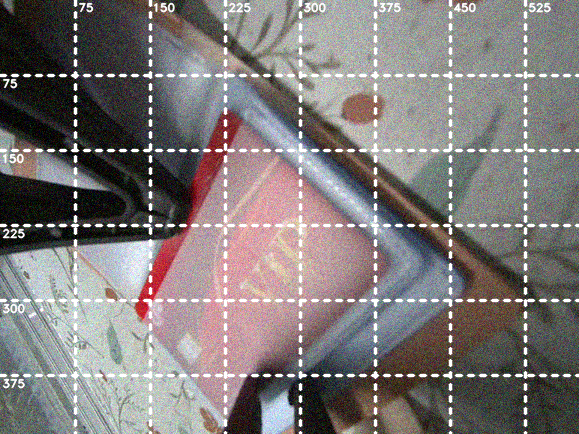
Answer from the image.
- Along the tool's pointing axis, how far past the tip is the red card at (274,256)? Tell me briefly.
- 0.007 metres ahead.
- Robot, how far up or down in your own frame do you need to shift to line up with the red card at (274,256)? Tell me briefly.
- That's 0.043 metres up, gripper frame.
